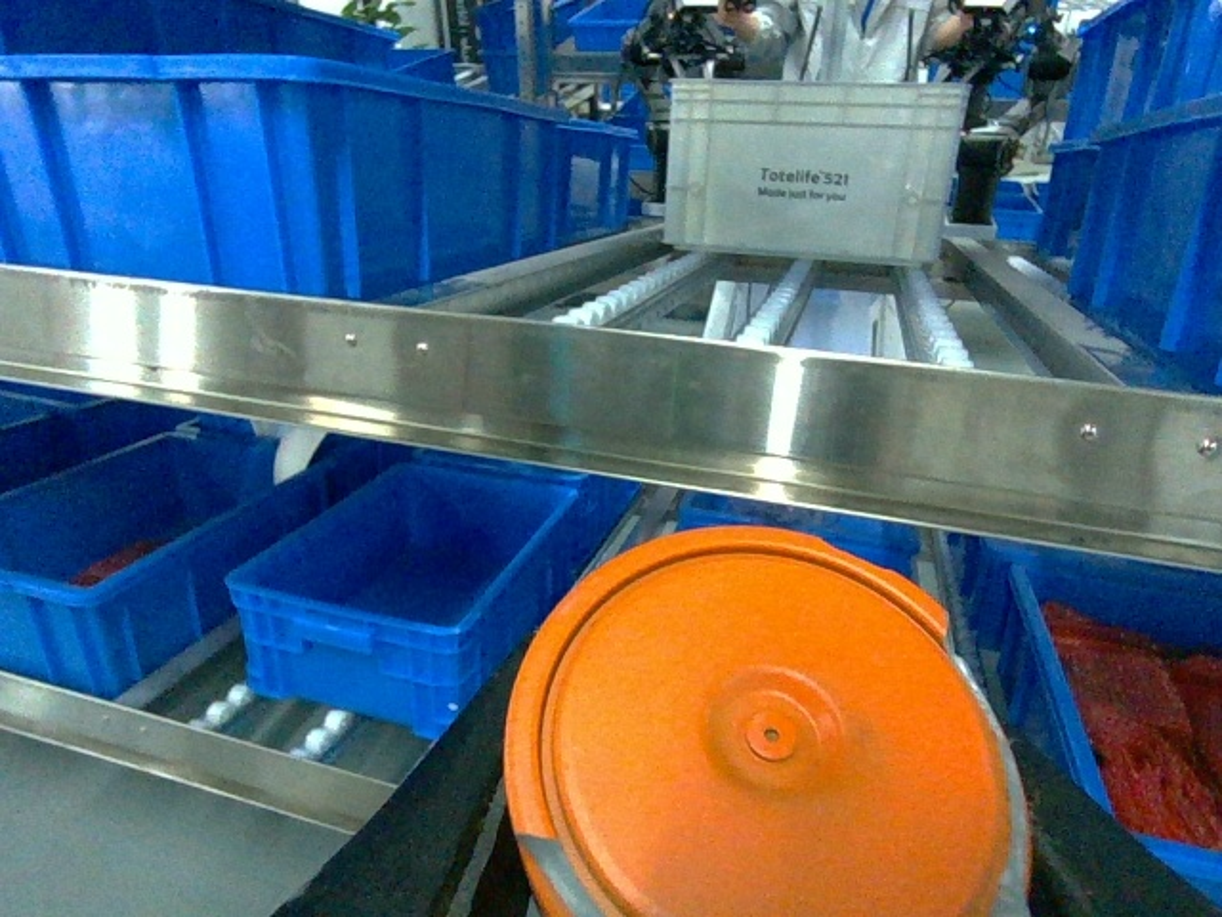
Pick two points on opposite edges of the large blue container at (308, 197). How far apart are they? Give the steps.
Real span: about 15.8 cm
Opposite edges: (301, 294), (318, 61)
Span in the image = sqrt((318 - 301)^2 + (294 - 61)^2) = 234 px
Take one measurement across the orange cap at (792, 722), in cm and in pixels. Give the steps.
Real span: about 4.1 cm
Opposite edges: (508, 722), (988, 722)
Span in the image = 988 - 508 = 480 px
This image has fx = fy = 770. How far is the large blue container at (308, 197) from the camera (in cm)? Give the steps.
Depth = focal length * real span / span in the image = 770 * 15.8 / 234 = 52.0 cm
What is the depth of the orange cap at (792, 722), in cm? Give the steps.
Depth = focal length * real span / span in the image = 770 * 4.1 / 480 = 6.6 cm
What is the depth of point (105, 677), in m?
0.952
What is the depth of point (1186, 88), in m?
0.750
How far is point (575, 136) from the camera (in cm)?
104.3
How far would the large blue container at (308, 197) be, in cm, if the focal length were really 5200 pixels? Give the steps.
Depth = focal length * real span / span in the image = 5200 * 15.8 / 234 = 351.1 cm
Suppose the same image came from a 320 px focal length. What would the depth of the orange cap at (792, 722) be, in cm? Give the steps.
Depth = focal length * real span / span in the image = 320 * 4.1 / 480 = 2.7 cm
